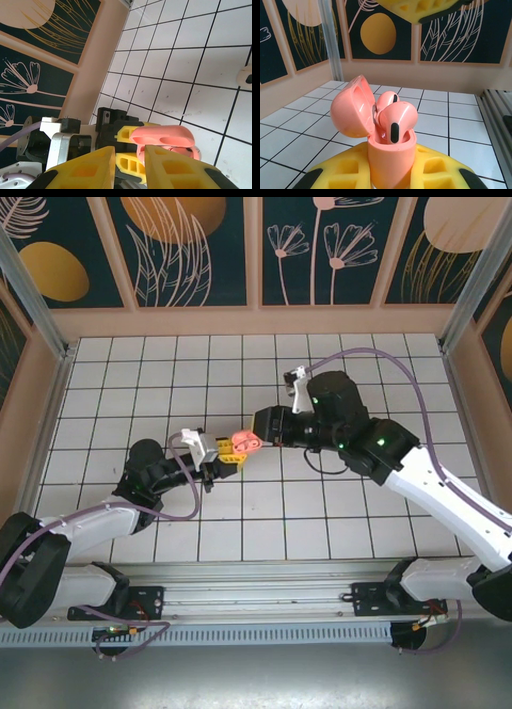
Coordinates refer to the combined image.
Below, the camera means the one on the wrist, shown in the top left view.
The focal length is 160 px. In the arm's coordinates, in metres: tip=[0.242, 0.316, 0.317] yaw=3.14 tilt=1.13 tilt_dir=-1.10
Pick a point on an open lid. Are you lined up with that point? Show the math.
Open lid: at (162, 137)
Going straight down, the gripper lands at: (243, 165)
Offset right in the picture ≈ -0.007 m
Offset up in the picture ≈ 0.018 m
Picture right, in the arm's axes = (cos(yaw), sin(yaw)) = (cos(3.14), sin(3.14)) = (-1.000, 0.002)
Picture up, in the arm's axes = (-sin(yaw), cos(yaw)) = (-0.002, -1.000)
Move = offset right · picture right + offset up · picture up = -0.007 · (-1.000, 0.002) + 0.018 · (-0.002, -1.000) = (0.007, -0.018) m
Target = tip + move = (0.242, 0.316) + (0.007, -0.018) = (0.249, 0.298) m
Distance to move = √(0.007² + (-0.018)²) = 0.019 m
Lined up (within 0.02 m)? 0.019 < 0.02, so yes
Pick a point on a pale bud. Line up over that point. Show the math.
Pale bud: at (245, 75)
Going straight down, the gripper lands at: (243, 165)
Offset right in the picture ≈ 0.057 m
Offset up in the picture ≈ 0.159 m
Picture right, in the arm's axes = (cos(yaw), sin(yaw)) = (cos(3.14), sin(3.14)) = (-1.000, 0.002)
Picture up, in the arm's axes = (-sin(yaw), cos(yaw)) = (-0.002, -1.000)
Move = offset right · picture right + offset up · picture up = 0.057 · (-1.000, 0.002) + 0.159 · (-0.002, -1.000) = (-0.057, -0.159) m
Target = tip + move = (0.242, 0.316) + (-0.057, -0.159) = (0.185, 0.157) m
Distance to move = √((-0.057)² + (-0.159)²) = 0.169 m
Lined up before moving (within 0.02 m)? 0.169 ≥ 0.02, so no
